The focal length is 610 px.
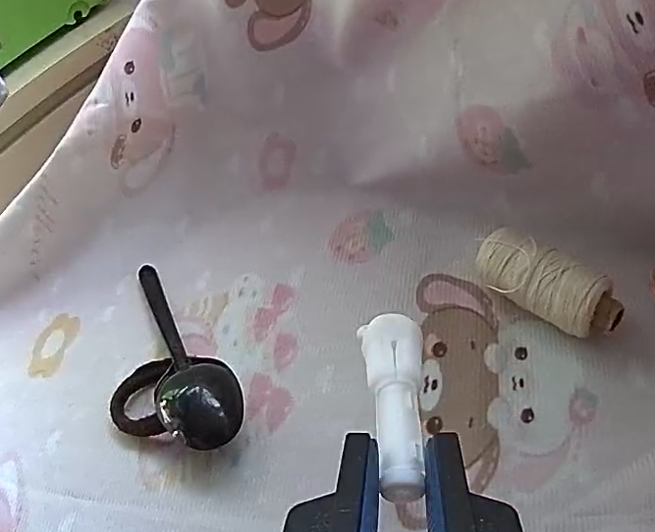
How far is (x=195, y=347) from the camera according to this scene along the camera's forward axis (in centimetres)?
23.2

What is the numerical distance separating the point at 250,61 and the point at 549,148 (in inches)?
6.01

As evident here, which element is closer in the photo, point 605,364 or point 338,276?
point 605,364

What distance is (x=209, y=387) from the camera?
193 mm

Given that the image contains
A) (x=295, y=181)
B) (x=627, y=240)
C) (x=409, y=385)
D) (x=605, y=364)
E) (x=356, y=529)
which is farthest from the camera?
(x=295, y=181)

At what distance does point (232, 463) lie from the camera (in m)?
0.191

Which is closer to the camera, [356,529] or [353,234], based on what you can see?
[356,529]

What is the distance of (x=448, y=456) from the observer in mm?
107

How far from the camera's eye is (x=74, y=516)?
188 millimetres

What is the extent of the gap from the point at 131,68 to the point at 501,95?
180 mm

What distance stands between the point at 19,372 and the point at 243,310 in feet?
0.366

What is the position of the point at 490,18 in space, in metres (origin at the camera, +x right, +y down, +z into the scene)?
(0.056, -0.089, 0.196)

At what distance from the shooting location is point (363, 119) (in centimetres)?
26.7

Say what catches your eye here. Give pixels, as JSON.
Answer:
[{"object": "dark hair tie", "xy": [181, 391]}, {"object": "cream thread spool", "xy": [549, 283]}]

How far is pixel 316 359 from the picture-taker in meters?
0.215

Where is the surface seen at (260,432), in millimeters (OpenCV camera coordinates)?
(-23, 56, 198)

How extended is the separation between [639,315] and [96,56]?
20.39 inches

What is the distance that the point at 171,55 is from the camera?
291 millimetres
